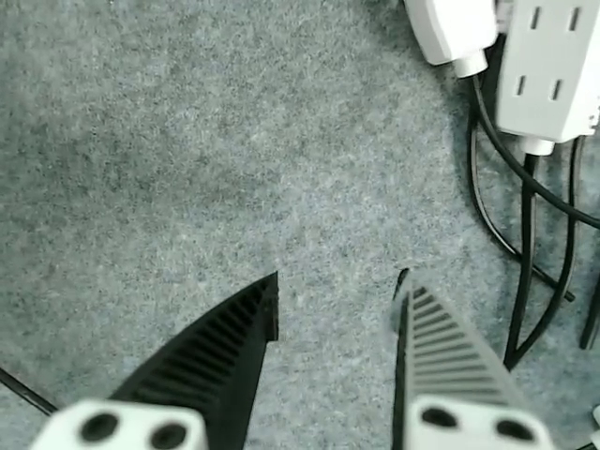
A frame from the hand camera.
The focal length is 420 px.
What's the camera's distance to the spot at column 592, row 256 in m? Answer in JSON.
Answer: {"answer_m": 0.181}
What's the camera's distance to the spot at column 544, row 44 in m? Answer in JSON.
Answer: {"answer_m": 0.136}
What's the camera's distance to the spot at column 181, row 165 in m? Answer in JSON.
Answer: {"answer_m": 0.183}
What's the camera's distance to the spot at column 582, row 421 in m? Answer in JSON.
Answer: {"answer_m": 0.203}
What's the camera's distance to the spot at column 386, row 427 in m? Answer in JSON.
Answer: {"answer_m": 0.212}
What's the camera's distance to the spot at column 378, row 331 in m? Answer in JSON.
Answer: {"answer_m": 0.198}
